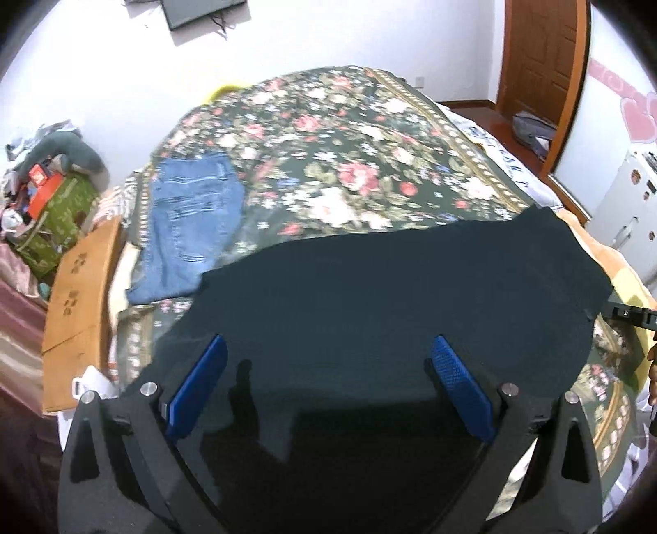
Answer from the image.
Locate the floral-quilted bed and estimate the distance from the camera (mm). (349, 164), 320 mm
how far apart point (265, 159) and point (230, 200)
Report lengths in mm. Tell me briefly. Point (265, 159) and point (230, 200) are 104 mm apart.
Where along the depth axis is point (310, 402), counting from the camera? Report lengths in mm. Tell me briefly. The distance from the camera to point (310, 402) is 117 mm.
